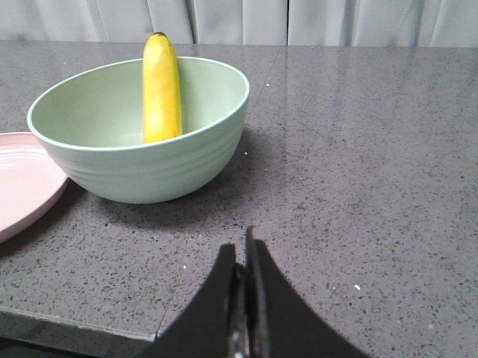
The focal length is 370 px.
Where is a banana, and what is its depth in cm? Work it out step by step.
Position in the image: (161, 100)
Endpoints: (143, 87), (179, 87)
Apparent span = 179 - 143 = 36 px
Actual span ≈ 3.7 cm
Distance = focal length × actual span / apparent span = 370 × 3.7 / 36 = 38.0 cm
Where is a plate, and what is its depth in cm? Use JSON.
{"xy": [32, 180], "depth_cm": 39.6}
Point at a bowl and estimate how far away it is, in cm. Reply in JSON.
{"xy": [87, 119], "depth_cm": 39.7}
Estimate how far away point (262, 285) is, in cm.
8.6
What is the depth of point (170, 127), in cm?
37.3
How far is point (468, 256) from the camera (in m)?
0.289
